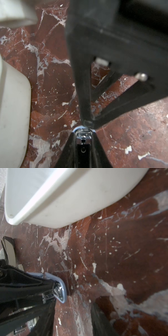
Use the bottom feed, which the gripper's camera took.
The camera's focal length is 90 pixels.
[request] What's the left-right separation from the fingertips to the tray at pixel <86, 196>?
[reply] right 0.5 in
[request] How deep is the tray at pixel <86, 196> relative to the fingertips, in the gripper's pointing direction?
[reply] about 0.7 in
